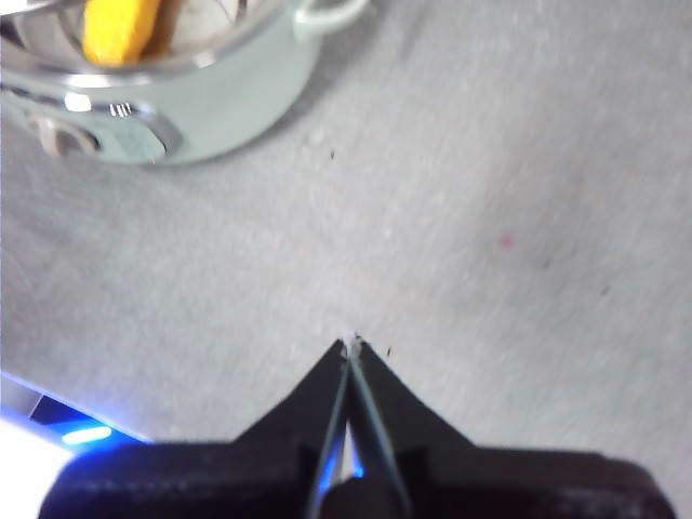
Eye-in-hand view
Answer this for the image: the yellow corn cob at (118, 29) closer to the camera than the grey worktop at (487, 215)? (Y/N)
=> Y.
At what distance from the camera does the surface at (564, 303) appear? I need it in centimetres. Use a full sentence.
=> Looking through the camera, the surface at (564, 303) is about 39.9 cm away.
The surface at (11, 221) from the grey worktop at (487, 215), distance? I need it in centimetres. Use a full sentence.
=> Taking depth into account, the surface at (11, 221) and the grey worktop at (487, 215) are 36.7 cm apart.
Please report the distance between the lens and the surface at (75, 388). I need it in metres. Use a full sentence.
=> The surface at (75, 388) lies at roughly 0.350 m from the camera.
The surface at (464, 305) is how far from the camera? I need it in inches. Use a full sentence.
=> The camera is separated from the surface at (464, 305) by 15.4 in.
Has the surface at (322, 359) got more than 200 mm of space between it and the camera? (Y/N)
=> N.
